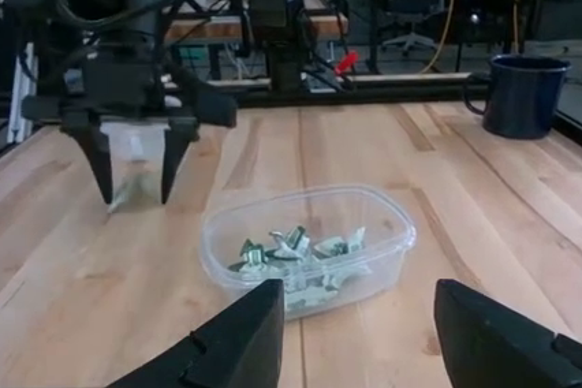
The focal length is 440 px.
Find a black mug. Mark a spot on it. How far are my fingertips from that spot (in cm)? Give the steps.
Where the fingertips would meet: at (372, 302), depth ≈ 10.9 cm
Black mug: at (523, 78), depth ≈ 54.5 cm
Forward = object depth - fingertip depth = 54.5 - 10.9 = 43.6 cm
Right of the fingertips ≈ 22.9 cm
Down from the fingertips ≈ -20.2 cm
Distance = √(forward² + right² + down²) = √(43.6² + 22.9² + (-20.2)²) = 53.2 cm
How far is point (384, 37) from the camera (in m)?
3.531
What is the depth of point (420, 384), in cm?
25.5
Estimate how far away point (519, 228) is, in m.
0.392
